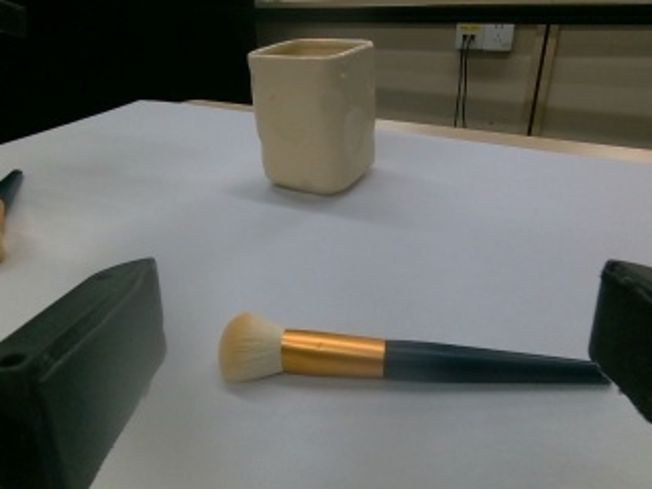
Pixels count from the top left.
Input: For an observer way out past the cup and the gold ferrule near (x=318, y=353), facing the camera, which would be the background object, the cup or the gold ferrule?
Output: the gold ferrule
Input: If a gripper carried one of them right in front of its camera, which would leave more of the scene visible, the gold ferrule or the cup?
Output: the gold ferrule
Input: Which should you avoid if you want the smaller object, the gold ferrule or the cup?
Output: the cup
